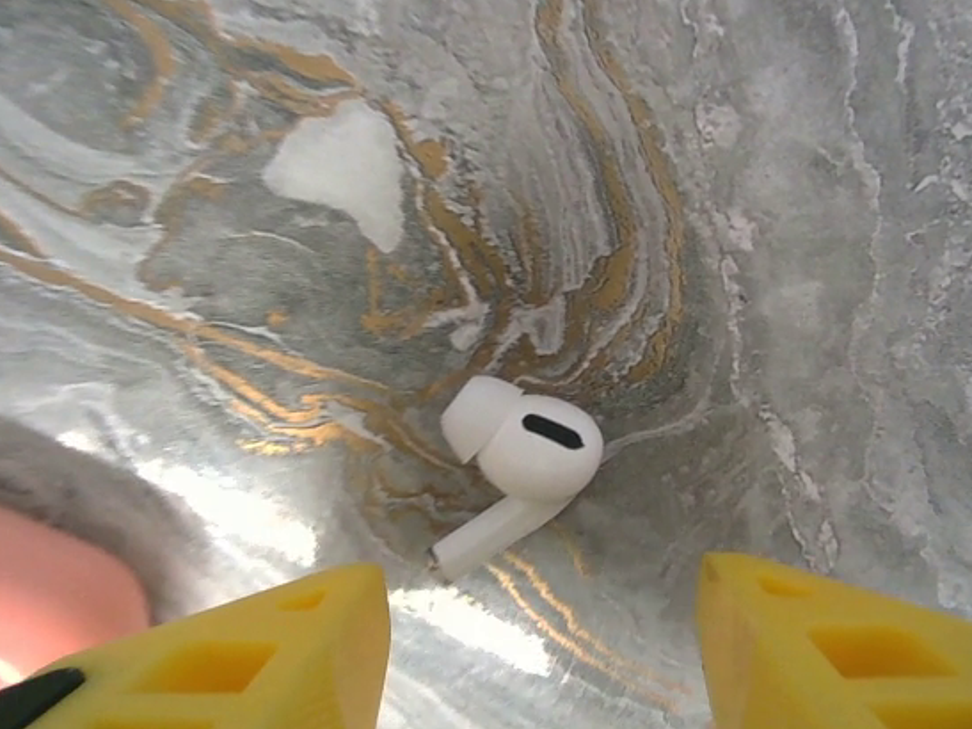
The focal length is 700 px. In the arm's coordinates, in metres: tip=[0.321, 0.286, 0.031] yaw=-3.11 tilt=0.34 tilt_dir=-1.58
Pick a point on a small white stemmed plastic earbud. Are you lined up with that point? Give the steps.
Small white stemmed plastic earbud: pixel (533, 443)
Where the gripper would land: (540, 543)
Offset right in the image ~ 0.000 m
Offset up in the image ~ 0.018 m
Image right, in the arm's axes = (cos(yaw), sin(yaw)) = (cos(-3.11), sin(-3.11)) = (-1.000, -0.032)
Image up, in the arm's axes = (-sin(yaw), cos(yaw)) = (0.032, -1.000)
Move = offset right * image right + offset up * image up = 0.000 * (-1.000, -0.032) + 0.018 * (0.032, -1.000) = (0.001, -0.018) m
Goal = tip + move = (0.321, 0.286) + (0.001, -0.018) = (0.322, 0.268) m
Length of the move = sqrt(0.001**2 + (-0.018)**2) = 0.018 m
Lined up (within 0.02 m)? 0.018 < 0.02, so yes
